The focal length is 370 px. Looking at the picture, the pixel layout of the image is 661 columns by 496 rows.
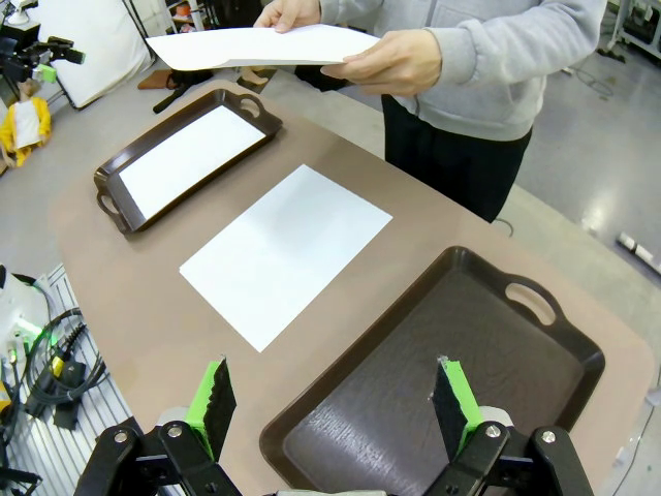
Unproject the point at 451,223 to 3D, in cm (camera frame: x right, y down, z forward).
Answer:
(18.9, -5.7, 57.9)

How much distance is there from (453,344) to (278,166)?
45.1cm

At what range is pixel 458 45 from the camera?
1.209ft

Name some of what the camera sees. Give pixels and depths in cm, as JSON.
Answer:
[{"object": "table", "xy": [134, 320], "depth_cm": 54.1}]

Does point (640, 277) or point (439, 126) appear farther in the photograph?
point (640, 277)

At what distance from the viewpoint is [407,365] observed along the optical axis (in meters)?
0.459

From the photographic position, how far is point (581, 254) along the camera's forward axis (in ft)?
5.003

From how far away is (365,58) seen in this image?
35.6 centimetres

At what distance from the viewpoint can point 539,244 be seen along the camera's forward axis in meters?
1.578

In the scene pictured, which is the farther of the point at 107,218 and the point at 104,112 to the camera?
the point at 104,112

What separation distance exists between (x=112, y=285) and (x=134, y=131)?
8.072 ft

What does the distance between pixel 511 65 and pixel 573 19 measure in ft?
0.487

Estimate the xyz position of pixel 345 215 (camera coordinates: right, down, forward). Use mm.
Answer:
(19, -72, 609)

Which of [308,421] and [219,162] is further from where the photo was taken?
[219,162]

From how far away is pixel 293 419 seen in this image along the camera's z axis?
0.427 meters

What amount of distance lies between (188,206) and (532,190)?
1.733 m

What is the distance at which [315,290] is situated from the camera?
53.9 cm

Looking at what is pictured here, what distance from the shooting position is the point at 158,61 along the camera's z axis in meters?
3.193
